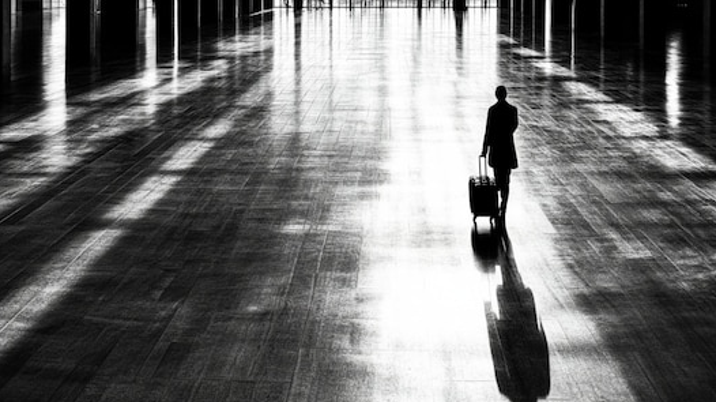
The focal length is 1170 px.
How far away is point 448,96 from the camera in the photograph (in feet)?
94.4

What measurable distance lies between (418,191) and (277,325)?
6.53 m

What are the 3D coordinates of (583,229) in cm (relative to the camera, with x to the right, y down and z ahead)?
(269, 34, 1400)

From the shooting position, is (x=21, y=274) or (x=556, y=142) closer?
(x=21, y=274)

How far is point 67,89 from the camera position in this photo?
97.3 ft

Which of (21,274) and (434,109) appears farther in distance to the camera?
(434,109)

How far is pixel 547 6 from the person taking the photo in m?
74.5

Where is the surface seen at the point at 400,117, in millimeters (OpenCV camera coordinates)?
(900, -1743, 24618)

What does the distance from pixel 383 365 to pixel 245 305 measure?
85.8 inches

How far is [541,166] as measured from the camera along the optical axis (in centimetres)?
1843

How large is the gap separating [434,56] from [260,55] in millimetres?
6268

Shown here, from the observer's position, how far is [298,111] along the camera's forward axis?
84.9 feet

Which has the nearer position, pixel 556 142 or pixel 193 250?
pixel 193 250

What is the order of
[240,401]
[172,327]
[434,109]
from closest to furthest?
[240,401] < [172,327] < [434,109]

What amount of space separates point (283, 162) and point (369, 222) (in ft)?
15.3

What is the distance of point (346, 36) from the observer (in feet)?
180

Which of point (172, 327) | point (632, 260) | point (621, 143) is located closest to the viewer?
point (172, 327)

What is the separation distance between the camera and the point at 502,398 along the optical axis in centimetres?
840

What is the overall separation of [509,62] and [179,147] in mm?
20735

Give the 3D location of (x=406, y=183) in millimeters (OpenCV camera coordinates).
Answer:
(705, -258, 17119)

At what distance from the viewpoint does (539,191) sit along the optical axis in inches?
645

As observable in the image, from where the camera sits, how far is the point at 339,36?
54823 millimetres

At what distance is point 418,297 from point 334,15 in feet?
222
